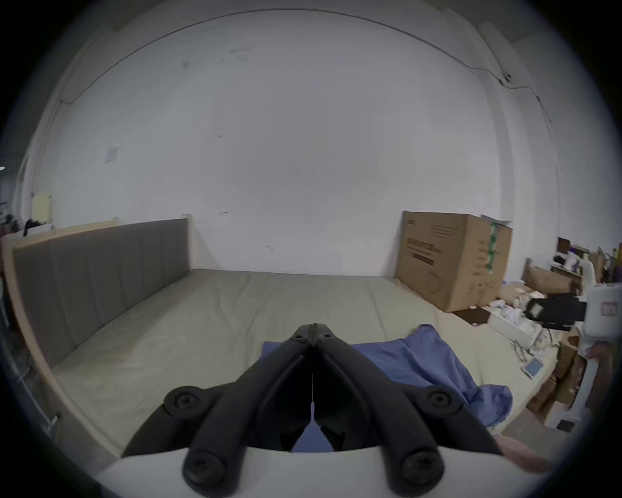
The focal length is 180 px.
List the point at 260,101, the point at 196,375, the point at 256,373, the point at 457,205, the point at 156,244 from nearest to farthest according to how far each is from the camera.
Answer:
1. the point at 256,373
2. the point at 196,375
3. the point at 156,244
4. the point at 260,101
5. the point at 457,205

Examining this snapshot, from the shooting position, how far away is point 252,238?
3.866 feet

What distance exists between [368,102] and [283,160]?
805 mm

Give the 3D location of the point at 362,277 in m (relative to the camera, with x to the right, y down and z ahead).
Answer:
(0.363, 0.192, 1.257)

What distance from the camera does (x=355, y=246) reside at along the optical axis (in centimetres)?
125.5

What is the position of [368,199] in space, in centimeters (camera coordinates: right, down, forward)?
(39.7, -34.6, 120.1)

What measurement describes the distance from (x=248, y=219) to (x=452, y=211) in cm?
165.2

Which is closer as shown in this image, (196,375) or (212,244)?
(196,375)

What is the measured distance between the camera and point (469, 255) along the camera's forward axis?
0.676 m

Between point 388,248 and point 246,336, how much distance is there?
1121 millimetres

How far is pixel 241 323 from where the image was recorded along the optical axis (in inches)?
23.74

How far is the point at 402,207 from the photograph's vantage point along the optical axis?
123.2cm

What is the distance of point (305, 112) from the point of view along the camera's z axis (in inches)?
41.13

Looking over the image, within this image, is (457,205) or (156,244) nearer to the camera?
(156,244)

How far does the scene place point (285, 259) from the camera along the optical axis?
1.225 meters

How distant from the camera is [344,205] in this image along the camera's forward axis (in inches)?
47.04

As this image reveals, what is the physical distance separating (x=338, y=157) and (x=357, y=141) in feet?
0.644

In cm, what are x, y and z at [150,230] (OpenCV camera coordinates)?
(-79.2, -9.7, 67.9)

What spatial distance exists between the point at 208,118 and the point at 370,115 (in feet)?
3.915

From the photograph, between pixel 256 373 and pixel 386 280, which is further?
pixel 386 280

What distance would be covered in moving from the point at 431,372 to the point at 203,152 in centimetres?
163.7

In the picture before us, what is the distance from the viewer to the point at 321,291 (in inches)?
38.16

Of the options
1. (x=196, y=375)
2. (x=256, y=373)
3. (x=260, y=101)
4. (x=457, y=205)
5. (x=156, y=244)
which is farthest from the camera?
(x=457, y=205)
